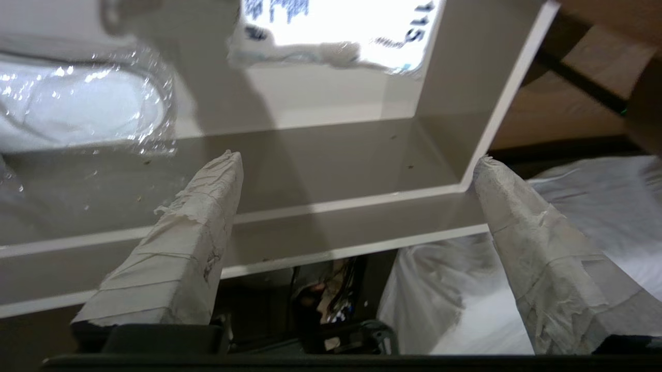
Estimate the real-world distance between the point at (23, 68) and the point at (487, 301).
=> 858 millimeters
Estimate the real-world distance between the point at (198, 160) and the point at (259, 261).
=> 167 millimeters
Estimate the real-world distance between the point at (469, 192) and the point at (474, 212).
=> 31 millimeters
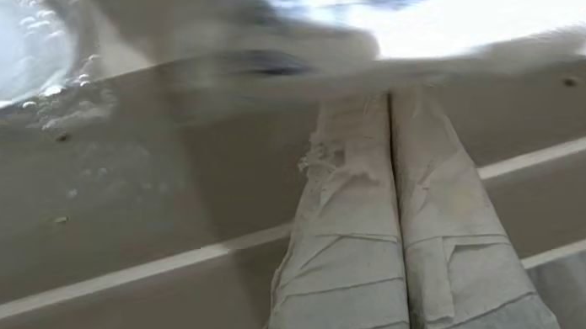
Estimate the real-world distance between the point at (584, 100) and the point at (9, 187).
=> 369 millimeters
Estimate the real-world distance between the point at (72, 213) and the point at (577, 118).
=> 317 millimeters
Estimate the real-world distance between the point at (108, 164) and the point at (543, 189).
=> 272 millimeters
